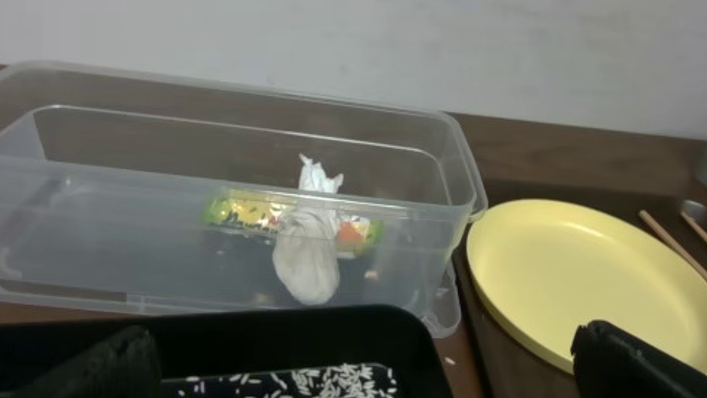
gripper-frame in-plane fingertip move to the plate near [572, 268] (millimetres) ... right by 167 / down by 156
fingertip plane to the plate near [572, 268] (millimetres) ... 237
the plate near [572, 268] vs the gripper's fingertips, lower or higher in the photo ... higher
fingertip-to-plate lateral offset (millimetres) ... right by 167
